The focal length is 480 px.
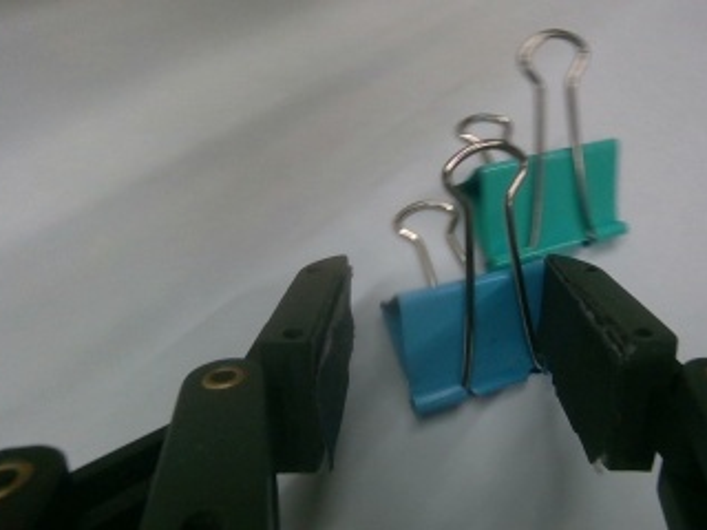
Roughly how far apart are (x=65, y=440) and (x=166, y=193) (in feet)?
0.208

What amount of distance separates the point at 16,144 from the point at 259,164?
0.064m

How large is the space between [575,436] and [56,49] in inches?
7.25

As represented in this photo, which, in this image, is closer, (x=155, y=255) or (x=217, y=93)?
(x=155, y=255)

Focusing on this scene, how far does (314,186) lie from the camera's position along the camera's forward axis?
0.137m

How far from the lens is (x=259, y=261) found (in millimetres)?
125

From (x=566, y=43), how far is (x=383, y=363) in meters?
0.144

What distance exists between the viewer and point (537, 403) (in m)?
0.111

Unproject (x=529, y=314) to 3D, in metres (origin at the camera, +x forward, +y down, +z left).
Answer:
(0.093, 0.010, -0.035)

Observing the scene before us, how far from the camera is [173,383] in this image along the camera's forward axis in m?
0.111

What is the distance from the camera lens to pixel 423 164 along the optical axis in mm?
143

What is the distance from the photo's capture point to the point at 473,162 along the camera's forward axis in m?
0.143

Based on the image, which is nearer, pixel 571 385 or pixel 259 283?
pixel 571 385

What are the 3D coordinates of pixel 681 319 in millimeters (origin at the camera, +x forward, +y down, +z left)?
(122, 15, -90)

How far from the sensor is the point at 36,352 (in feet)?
0.369

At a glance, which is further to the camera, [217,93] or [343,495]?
[217,93]

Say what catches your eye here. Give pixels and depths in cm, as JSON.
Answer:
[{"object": "blue binder clip", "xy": [462, 341], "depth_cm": 10.7}, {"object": "teal binder clip", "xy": [549, 204], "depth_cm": 12.3}]

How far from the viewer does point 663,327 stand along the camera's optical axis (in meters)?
0.067
